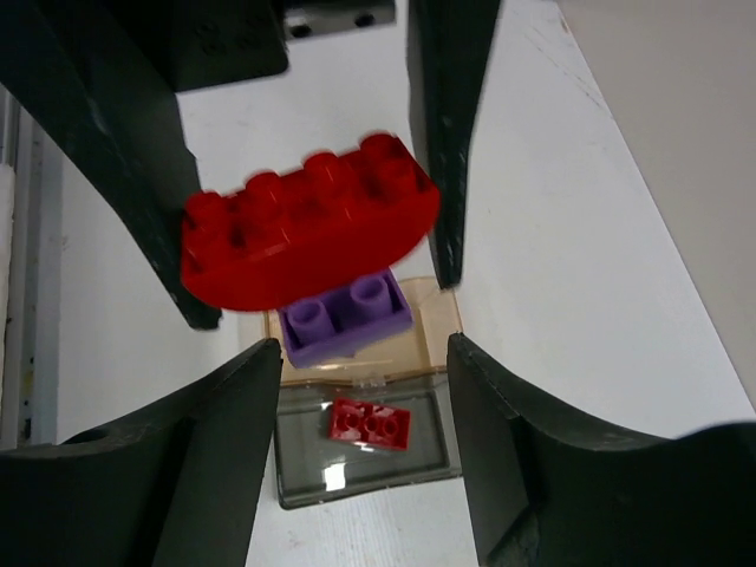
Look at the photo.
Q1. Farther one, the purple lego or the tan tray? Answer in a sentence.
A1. The tan tray is deeper.

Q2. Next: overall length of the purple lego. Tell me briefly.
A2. around 3.1cm

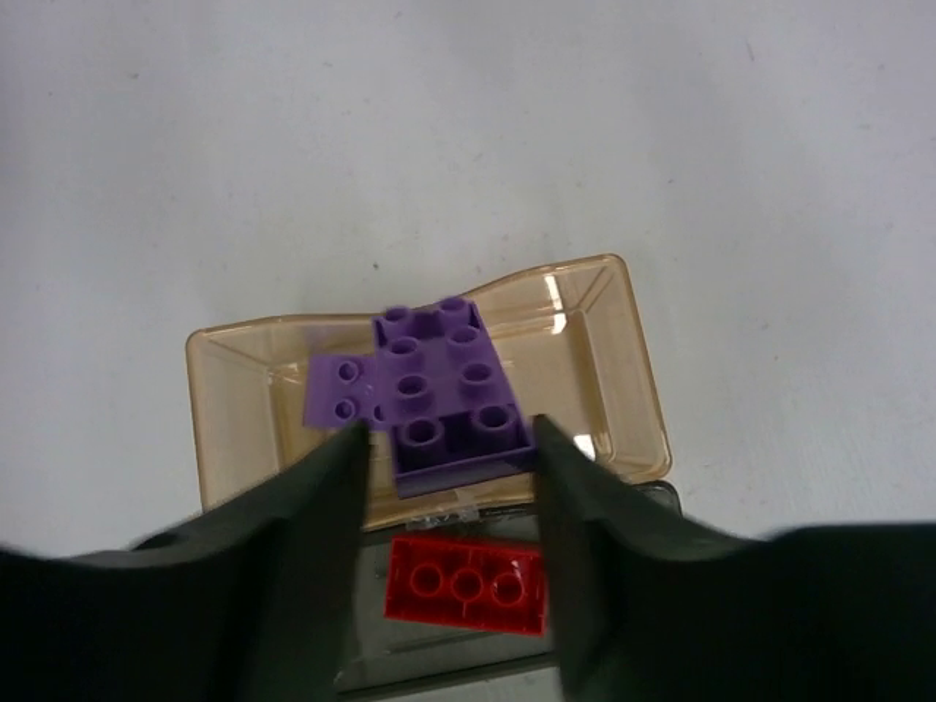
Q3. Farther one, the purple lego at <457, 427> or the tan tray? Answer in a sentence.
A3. The tan tray is deeper.

